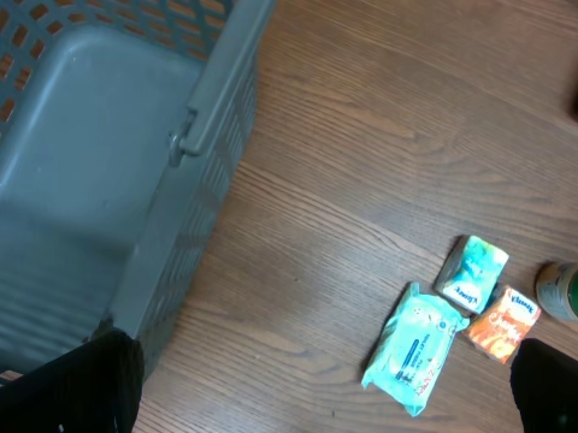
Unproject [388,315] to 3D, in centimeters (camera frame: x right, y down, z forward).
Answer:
(11.4, 11.3, 43.8)

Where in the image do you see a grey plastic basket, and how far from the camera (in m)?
(59,181), 0.438 m

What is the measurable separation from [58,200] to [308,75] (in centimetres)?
30.9

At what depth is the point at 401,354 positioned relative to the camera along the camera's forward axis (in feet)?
1.345

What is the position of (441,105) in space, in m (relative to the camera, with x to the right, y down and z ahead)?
(0.186, -0.136, 0.461)

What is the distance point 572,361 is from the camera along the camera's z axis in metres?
0.073

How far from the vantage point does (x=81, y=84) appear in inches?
17.60

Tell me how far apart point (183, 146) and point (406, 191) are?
0.324 metres

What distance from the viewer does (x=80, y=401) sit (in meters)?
0.081

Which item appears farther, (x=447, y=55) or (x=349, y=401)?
(x=447, y=55)

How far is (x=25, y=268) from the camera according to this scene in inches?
16.93

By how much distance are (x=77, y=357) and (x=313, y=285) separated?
372mm

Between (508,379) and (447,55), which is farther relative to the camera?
(447,55)

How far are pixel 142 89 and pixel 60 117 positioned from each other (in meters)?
0.091

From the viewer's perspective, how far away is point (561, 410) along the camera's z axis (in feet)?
0.241

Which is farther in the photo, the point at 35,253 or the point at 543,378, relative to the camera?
the point at 35,253

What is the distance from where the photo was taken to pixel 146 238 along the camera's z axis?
0.636 feet

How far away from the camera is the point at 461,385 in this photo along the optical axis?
1.405 feet
